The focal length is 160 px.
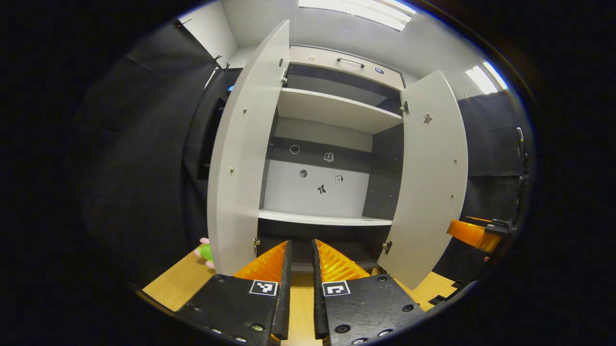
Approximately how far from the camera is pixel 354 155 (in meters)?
0.711

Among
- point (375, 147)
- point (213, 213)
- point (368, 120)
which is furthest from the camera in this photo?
point (375, 147)

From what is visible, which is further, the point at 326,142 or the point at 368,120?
the point at 326,142

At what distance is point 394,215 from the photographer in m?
0.482

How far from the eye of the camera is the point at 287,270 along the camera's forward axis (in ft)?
0.295

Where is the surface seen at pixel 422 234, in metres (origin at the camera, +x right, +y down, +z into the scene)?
(0.331, 0.196, 0.319)

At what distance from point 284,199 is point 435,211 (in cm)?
61.3

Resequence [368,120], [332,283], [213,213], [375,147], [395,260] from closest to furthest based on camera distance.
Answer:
[332,283] < [213,213] < [395,260] < [368,120] < [375,147]

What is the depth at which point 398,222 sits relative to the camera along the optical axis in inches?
17.59

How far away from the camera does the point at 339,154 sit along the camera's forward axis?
704mm

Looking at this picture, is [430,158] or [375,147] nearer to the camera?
[430,158]

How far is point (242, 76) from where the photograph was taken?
0.472ft

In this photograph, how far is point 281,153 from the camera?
68.5cm

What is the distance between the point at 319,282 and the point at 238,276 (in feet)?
0.182

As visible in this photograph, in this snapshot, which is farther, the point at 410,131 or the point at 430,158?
the point at 410,131

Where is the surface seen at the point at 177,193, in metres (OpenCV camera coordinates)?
(-0.768, 0.126, 0.667)

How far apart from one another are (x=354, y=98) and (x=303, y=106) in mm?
287

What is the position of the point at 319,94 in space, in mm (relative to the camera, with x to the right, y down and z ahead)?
(38, -272, 401)

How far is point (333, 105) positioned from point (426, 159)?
0.355 m

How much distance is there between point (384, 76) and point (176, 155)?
1.096 metres

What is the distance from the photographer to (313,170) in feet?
2.310

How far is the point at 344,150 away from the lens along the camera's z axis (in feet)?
2.307

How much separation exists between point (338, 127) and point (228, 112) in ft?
2.031
